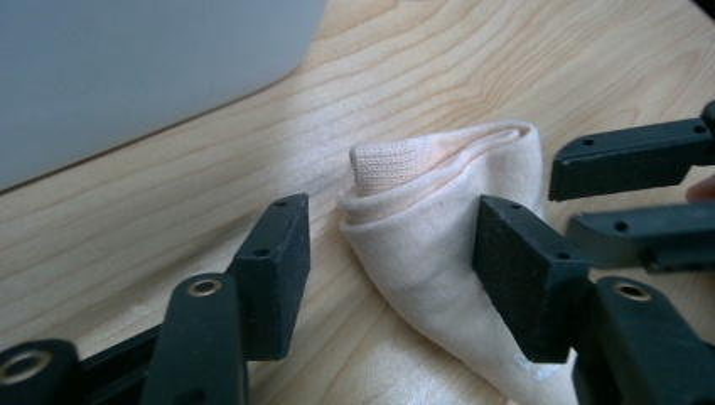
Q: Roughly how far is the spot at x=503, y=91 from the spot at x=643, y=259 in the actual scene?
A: 11.0 cm
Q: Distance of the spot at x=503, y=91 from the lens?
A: 18.4 cm
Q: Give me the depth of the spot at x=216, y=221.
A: 10.9 cm
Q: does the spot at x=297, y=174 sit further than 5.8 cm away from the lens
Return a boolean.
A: true
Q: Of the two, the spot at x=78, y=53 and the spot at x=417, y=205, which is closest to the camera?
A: the spot at x=78, y=53
